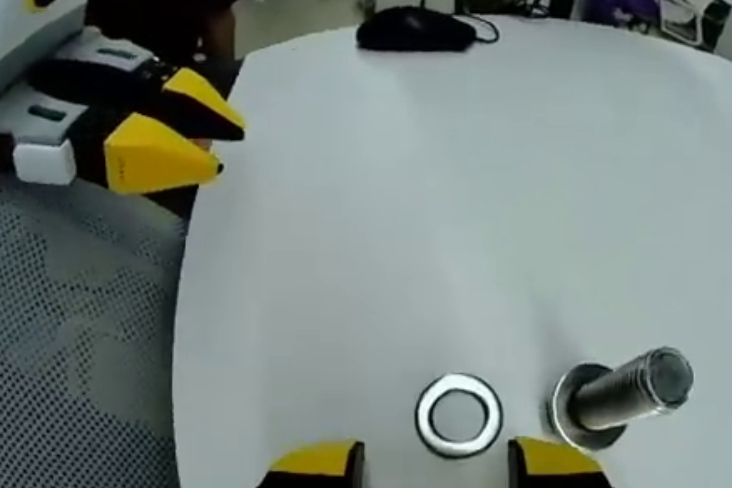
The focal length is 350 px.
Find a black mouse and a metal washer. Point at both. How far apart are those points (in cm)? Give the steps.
Black mouse: pixel (405, 29), depth: about 26.0 cm
Metal washer: pixel (453, 448), depth: about 13.3 cm
Gap in the image plane: about 30.3 cm
Depth gap = 26.0 - 13.3 = 12.7 cm
Total distance = sqrt(gap in the image plane^2 + depth gap^2) = sqrt(30.3^2 + 12.7^2) = 32.9 cm
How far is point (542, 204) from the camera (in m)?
0.19
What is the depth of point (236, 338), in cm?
15.9
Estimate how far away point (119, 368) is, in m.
0.14
